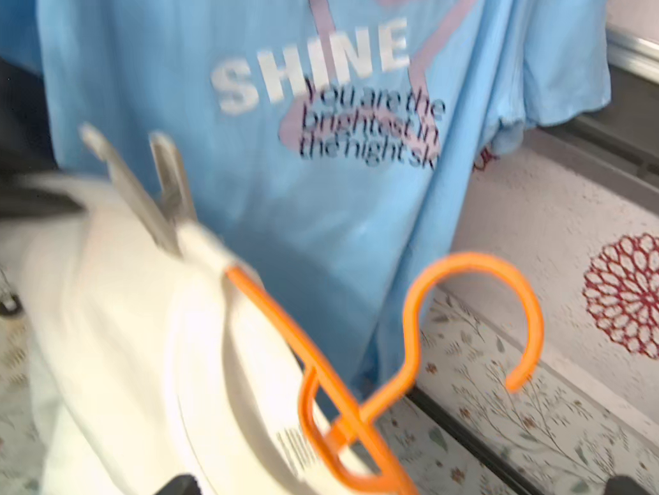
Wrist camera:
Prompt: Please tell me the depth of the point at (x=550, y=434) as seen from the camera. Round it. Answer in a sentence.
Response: The point at (x=550, y=434) lies at roughly 52 centimeters from the camera.

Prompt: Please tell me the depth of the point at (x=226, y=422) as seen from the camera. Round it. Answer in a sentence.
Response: The point at (x=226, y=422) lies at roughly 23 centimeters from the camera.

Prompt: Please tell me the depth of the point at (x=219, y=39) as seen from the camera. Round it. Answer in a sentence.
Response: The point at (x=219, y=39) lies at roughly 28 centimeters from the camera.

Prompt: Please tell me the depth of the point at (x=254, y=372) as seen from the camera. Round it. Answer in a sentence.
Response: The point at (x=254, y=372) lies at roughly 24 centimeters from the camera.

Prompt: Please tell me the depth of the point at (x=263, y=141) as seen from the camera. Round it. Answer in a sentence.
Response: The point at (x=263, y=141) lies at roughly 33 centimeters from the camera.

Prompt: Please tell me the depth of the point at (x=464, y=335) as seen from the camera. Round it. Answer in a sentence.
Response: The point at (x=464, y=335) lies at roughly 64 centimeters from the camera.

